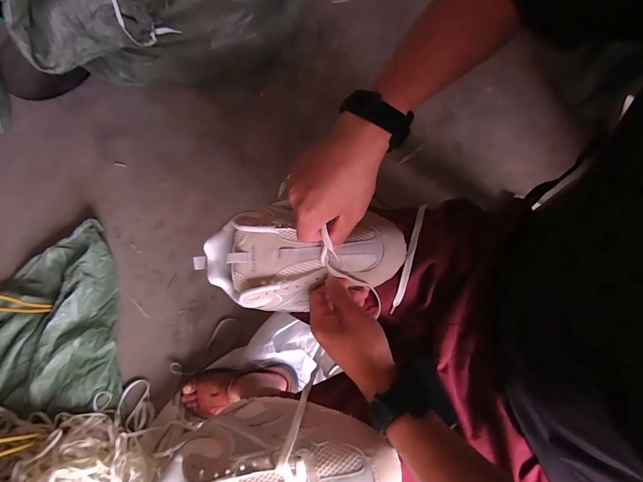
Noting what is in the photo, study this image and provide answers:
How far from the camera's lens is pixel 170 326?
0.89m

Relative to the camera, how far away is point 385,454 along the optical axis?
12.63 inches

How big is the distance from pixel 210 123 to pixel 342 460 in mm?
1066

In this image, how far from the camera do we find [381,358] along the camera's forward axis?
1.041ft

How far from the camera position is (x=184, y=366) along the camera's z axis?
2.763 feet

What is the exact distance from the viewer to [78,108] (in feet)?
3.75

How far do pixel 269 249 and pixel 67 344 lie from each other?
0.79 m

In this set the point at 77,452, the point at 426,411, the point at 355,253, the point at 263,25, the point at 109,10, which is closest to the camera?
the point at 426,411

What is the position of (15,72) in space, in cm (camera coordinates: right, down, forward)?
(-105.4, -58.3, 114.8)

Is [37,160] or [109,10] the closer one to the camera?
[109,10]

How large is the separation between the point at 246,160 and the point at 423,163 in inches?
21.38

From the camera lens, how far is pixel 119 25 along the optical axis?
0.85 m

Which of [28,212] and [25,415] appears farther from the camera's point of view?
[28,212]

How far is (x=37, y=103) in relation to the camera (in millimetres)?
1164

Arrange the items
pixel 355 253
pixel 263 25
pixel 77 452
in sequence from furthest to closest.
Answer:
pixel 263 25
pixel 77 452
pixel 355 253

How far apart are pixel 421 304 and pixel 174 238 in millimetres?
797

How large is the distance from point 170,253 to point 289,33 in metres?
0.81

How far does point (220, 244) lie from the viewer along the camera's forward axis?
1.394 ft

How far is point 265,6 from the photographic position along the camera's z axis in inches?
37.32

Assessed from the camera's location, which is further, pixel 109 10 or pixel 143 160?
pixel 143 160

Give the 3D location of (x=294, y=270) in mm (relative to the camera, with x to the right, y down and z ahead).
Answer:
(-31, 34, 388)

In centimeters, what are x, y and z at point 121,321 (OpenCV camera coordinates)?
(-53.6, 21.5, 89.7)

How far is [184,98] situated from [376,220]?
0.95 metres
